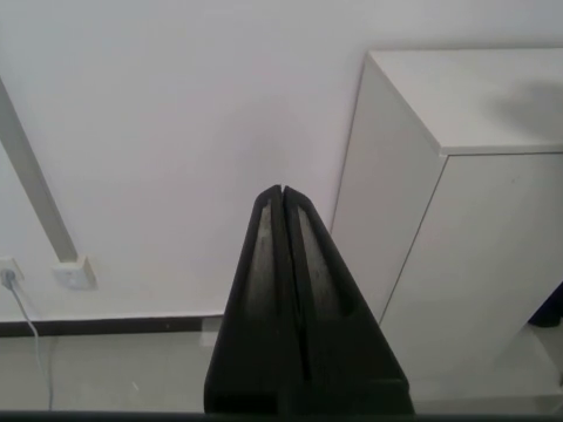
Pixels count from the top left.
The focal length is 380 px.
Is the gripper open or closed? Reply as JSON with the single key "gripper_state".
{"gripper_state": "closed"}

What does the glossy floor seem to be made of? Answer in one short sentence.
It seems to be made of smooth, polished tile.

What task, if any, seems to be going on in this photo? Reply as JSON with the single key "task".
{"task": "none apparent; the gripper is not holding anything"}

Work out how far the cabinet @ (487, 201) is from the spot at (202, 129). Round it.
47 centimetres

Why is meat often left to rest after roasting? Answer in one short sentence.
Resting helps the meat keep its juices when it is cut.

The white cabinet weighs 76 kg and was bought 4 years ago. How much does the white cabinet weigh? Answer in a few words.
76 kg.

